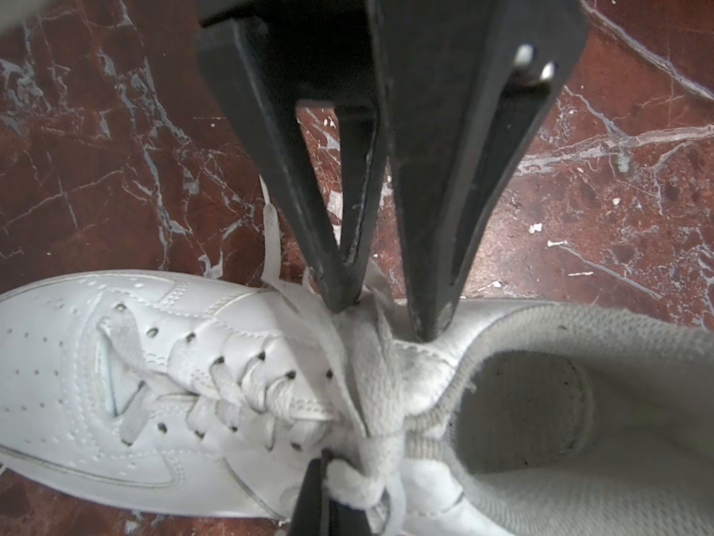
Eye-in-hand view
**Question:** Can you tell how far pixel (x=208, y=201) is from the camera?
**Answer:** 0.192 meters

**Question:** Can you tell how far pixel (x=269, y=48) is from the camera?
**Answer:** 0.081 meters

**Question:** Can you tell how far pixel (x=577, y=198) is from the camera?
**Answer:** 0.225 meters

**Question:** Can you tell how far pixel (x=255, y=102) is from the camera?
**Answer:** 0.082 meters

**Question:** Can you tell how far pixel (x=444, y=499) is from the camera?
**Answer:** 0.087 meters

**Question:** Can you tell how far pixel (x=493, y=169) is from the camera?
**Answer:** 0.096 meters

